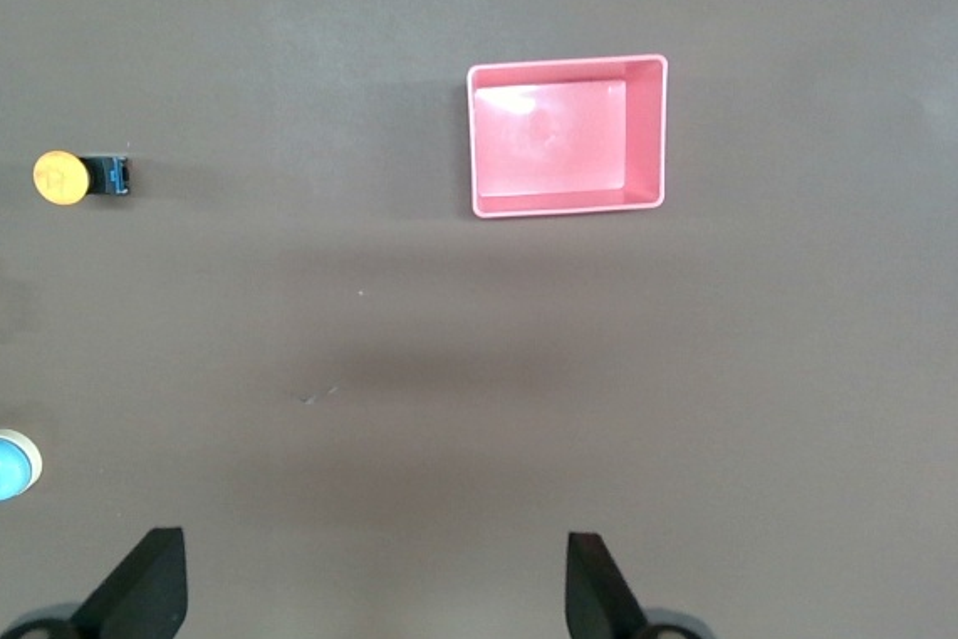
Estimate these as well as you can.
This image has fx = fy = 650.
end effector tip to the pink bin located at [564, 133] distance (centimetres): 44.8
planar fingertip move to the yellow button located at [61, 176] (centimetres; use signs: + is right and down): (-25.0, -12.2)
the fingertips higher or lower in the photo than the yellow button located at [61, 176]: lower
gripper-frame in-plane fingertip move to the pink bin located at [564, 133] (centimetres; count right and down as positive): (13.0, -16.4)
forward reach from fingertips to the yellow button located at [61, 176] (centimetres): 32.2
